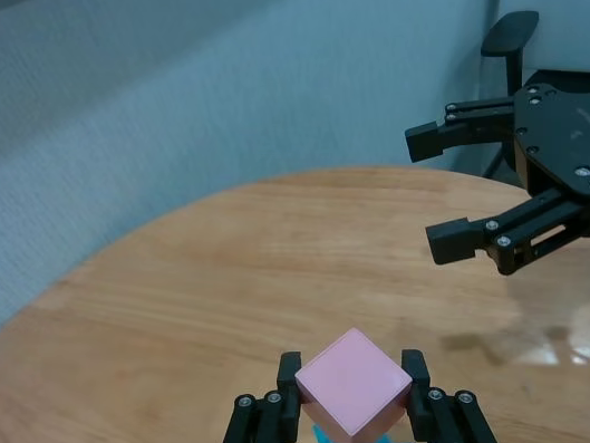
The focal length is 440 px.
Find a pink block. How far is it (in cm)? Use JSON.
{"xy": [352, 383], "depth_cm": 14.9}
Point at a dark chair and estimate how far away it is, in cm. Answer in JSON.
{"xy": [515, 32], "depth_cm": 98.1}
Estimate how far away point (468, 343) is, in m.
0.284
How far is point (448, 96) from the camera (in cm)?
108.2
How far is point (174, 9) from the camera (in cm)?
44.2
